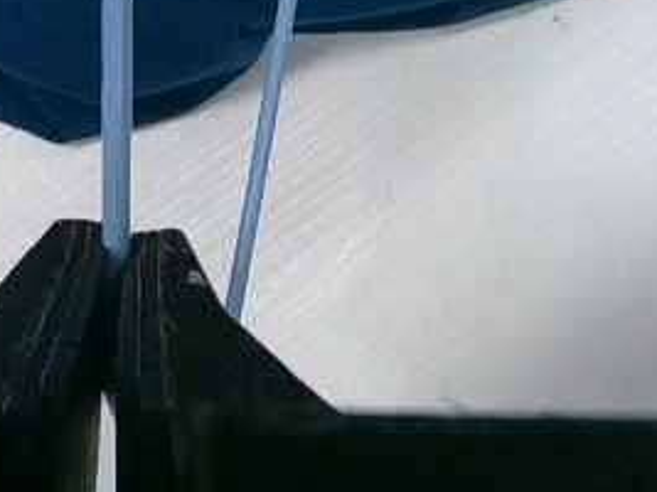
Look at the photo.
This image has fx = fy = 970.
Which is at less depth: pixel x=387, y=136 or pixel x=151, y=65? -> Pixel x=151, y=65.
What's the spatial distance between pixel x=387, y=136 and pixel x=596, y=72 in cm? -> About 6.6cm.
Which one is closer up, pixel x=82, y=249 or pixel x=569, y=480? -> Pixel x=569, y=480.
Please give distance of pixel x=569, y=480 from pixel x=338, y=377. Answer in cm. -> About 28.8cm.
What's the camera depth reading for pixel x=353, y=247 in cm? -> About 31.5cm.
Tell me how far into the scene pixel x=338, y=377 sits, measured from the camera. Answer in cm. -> About 32.2cm.
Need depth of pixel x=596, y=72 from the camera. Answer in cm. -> About 30.9cm.
